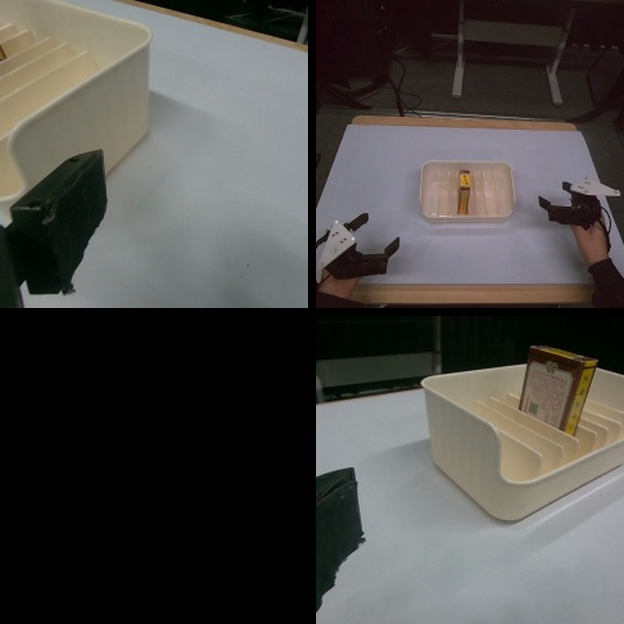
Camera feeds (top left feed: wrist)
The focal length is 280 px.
The tray at (x=74, y=108) appears at a camera distance of 6.1 inches.
The distance between the lens and the spot at (x=225, y=49) is 13.7 inches.
Of the spot at (x=8, y=126) and the spot at (x=164, y=276), the lower depth value goes to the spot at (x=164, y=276).
Of the spot at (x=163, y=158) and the spot at (x=144, y=222), the one with the larger depth is the spot at (x=163, y=158).
Measured point to point, the spot at (x=163, y=158) and the tray at (x=74, y=108) are 3.9 inches apart.
